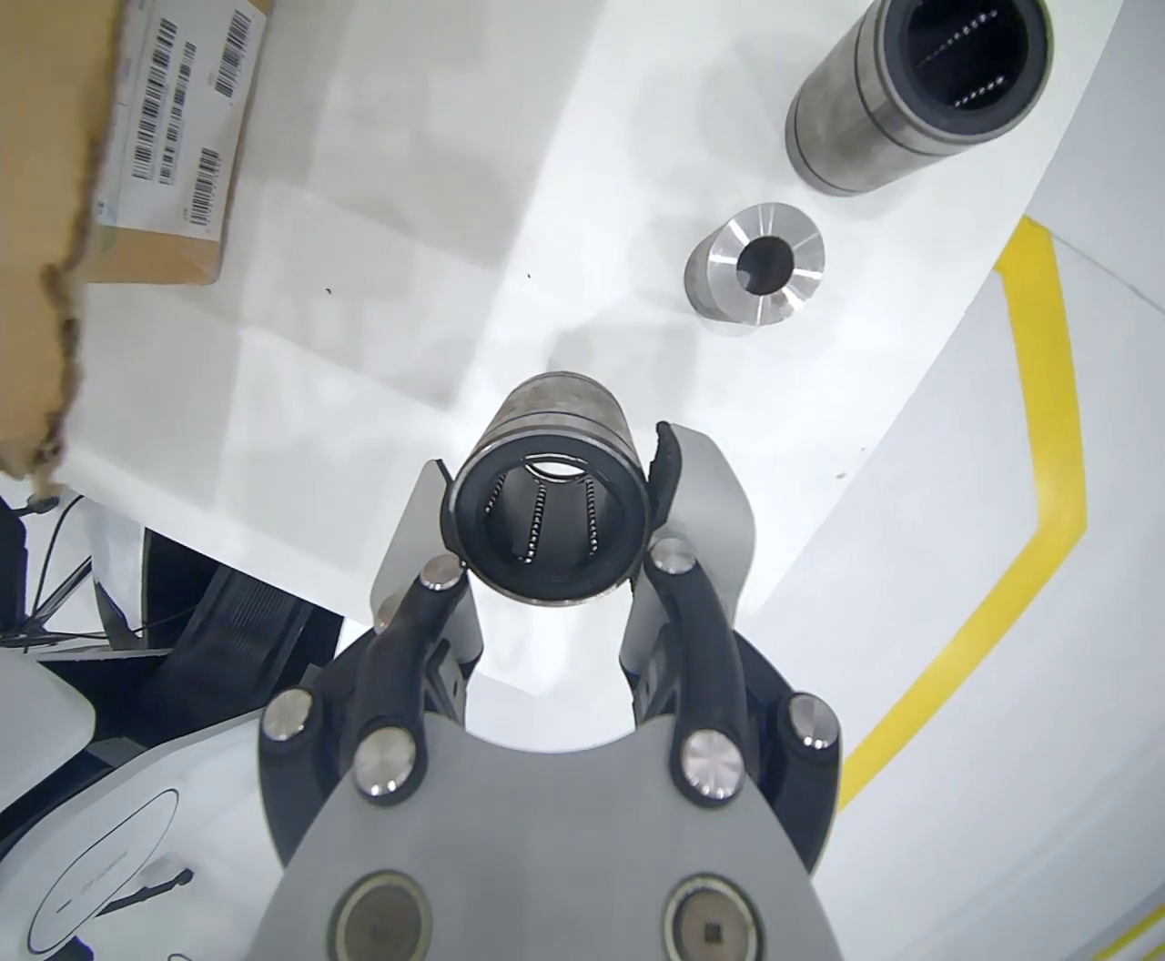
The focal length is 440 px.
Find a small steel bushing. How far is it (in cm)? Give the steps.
Pixel: (753, 264)
Endpoints: (723, 226), (791, 314)
Size in the image = √((791 − 723)² + (314 − 226)²) = 111 px
Physical size ≈ 3.7 cm
Distance from the camera = focal length × physical size / size in the image = 440 × 3.7 / 111 = 14.7 cm
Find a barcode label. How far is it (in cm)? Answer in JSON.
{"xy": [184, 119], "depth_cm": 15.5}
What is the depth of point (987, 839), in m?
1.034
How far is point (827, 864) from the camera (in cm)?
110.8
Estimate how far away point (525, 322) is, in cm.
20.3
